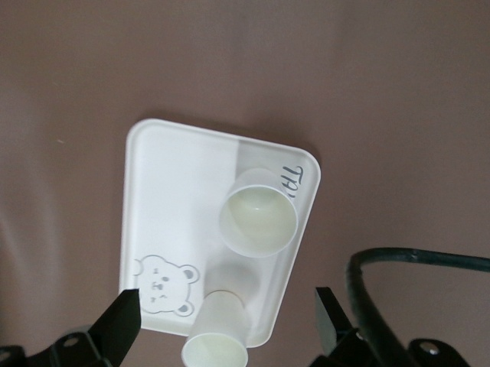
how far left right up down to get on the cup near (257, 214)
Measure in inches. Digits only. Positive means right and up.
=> [1.0, 0.1]
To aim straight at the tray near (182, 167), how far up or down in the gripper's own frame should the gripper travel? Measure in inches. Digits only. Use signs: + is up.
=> 2.3
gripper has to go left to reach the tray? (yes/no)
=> yes
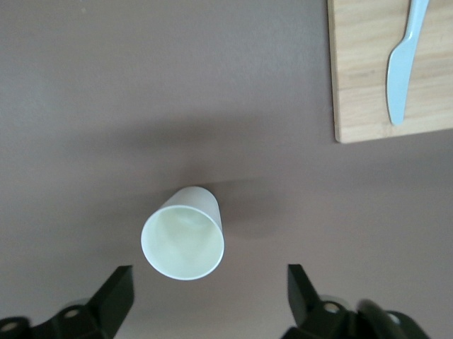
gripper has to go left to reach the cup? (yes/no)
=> yes
